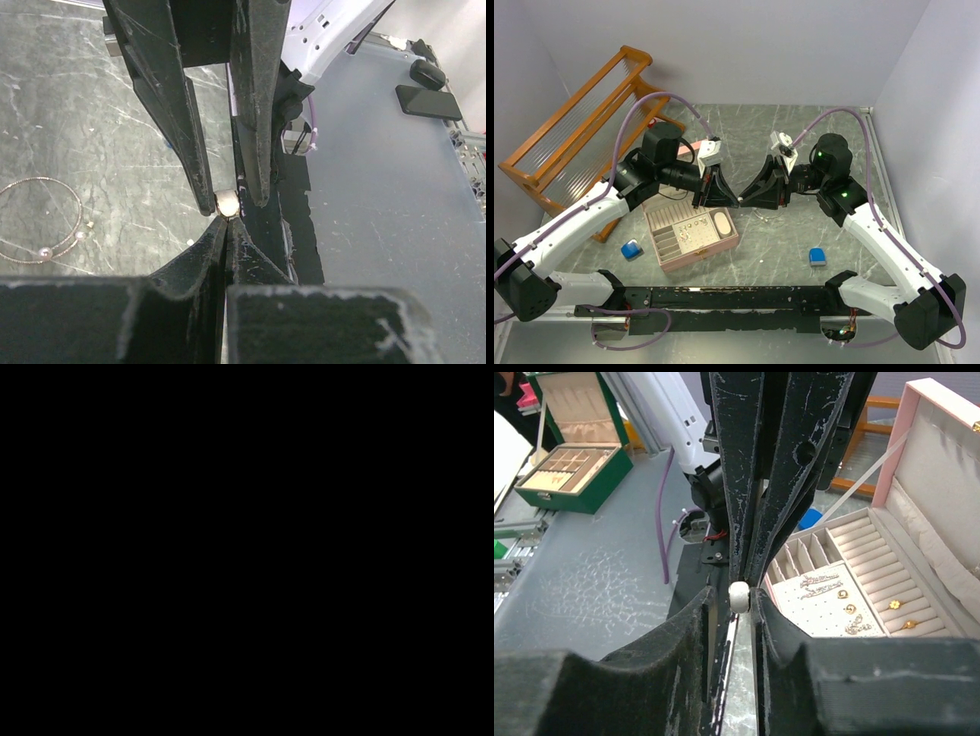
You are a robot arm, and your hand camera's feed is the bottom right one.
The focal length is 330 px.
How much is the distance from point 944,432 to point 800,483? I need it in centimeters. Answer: 26.6 cm.
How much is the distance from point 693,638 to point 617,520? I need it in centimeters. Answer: 68.1 cm.
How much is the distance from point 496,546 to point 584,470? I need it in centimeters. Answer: 28.2 cm.
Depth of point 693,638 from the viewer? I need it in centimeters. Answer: 9.5 cm.
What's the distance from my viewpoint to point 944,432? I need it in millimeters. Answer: 312 mm.
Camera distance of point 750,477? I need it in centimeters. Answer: 13.4 cm.
